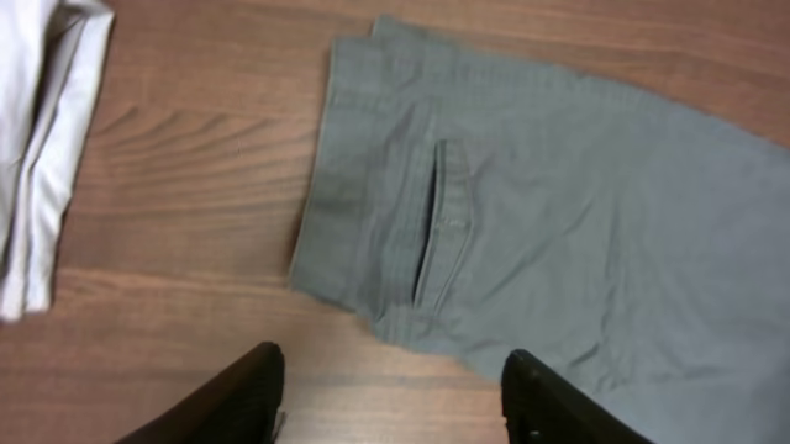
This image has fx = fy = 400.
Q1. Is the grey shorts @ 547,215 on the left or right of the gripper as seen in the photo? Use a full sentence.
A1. Aligning the TCP with the grey shorts @ 547,215 requires a shift to the right.

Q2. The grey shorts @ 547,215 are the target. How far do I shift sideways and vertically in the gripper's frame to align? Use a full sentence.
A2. Aligning the claw with the grey shorts @ 547,215 in the gripper's frame takes 11.7 cm right and 5.9 cm down.

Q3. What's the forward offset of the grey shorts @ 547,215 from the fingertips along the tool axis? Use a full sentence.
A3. Depth-wise, along the approach, the grey shorts @ 547,215 lie in front of the fingers by 21.2 cm.

